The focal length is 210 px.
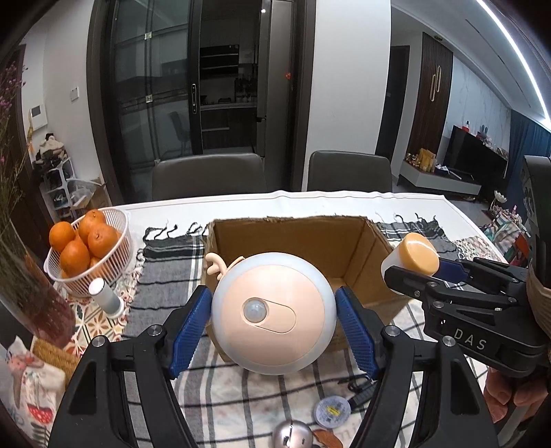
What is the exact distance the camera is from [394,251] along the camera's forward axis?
0.152 metres

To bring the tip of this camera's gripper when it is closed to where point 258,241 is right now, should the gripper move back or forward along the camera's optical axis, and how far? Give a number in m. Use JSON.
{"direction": "forward", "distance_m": 0.173}

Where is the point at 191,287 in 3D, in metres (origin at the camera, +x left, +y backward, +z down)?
(0.151, -0.367, 0.098)

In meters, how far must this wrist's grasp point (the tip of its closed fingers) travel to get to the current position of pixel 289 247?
0.191

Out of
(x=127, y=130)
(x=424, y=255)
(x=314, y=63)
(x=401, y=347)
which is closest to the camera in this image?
(x=401, y=347)

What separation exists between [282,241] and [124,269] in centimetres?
35.2

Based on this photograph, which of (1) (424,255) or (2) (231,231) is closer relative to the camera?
(1) (424,255)

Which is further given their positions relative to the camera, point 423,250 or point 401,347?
point 423,250

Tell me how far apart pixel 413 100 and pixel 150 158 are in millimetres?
3018

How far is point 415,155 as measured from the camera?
2.236 meters

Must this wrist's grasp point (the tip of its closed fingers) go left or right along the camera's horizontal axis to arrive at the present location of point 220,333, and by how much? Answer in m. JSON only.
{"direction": "left", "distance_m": 0.028}

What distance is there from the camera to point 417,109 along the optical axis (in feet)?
6.101

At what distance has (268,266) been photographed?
0.113 meters

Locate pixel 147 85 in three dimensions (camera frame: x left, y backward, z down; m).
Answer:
(0.856, -0.981, -1.010)

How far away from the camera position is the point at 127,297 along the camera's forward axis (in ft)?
1.080

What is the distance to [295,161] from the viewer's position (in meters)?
1.460

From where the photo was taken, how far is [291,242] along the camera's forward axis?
12.26 inches

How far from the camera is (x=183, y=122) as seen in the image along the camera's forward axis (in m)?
1.231

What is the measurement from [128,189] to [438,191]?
141.57 inches

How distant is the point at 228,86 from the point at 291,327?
3.685m

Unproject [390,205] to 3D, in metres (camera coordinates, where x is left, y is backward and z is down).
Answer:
(-0.401, -0.641, -0.100)

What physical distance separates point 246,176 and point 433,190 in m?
2.782

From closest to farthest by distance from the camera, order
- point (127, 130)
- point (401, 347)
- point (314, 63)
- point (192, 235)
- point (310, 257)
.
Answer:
1. point (401, 347)
2. point (310, 257)
3. point (192, 235)
4. point (314, 63)
5. point (127, 130)

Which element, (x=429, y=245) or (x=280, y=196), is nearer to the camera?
(x=429, y=245)

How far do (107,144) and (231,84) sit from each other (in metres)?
2.445

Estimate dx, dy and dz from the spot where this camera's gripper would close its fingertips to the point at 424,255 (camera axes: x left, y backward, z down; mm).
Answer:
(-117, -2, -19)

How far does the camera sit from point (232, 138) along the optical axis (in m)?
3.040
